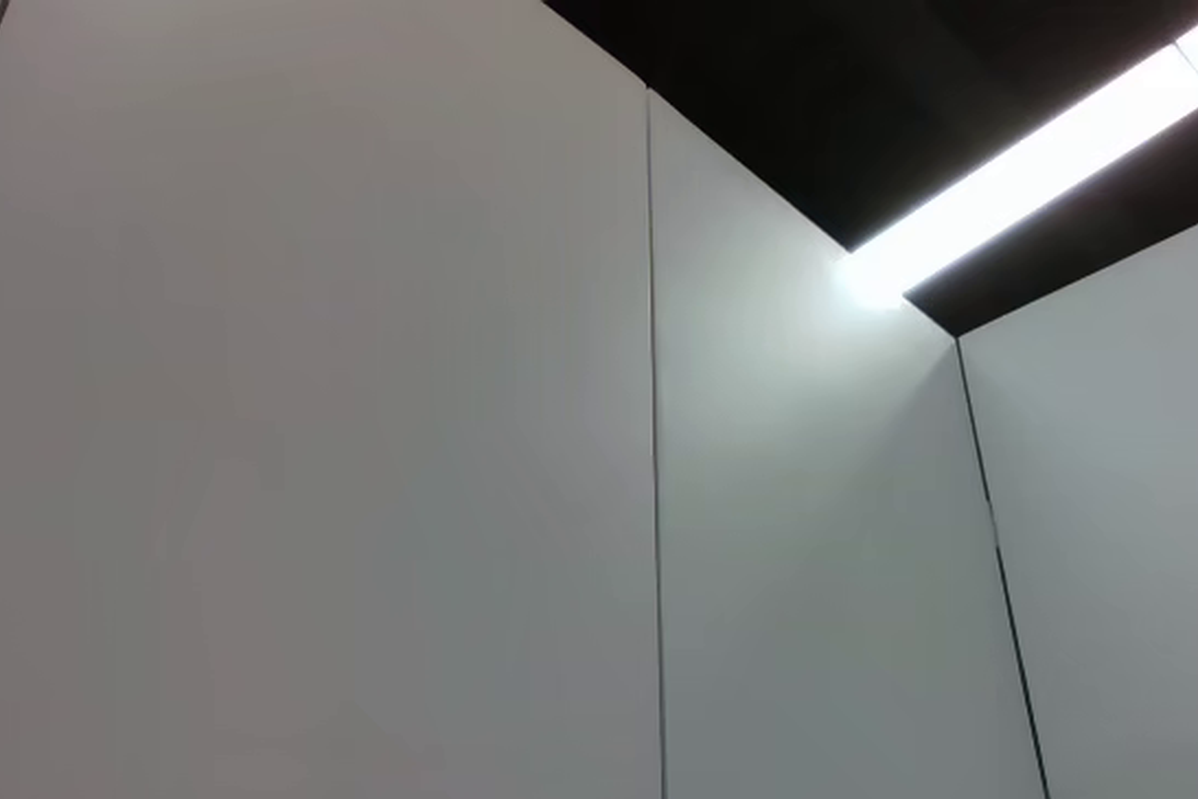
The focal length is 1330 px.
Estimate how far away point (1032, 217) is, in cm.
307.4
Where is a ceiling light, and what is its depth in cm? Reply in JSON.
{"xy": [1164, 88], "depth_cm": 272.3}
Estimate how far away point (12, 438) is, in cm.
49.2
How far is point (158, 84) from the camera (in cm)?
60.4
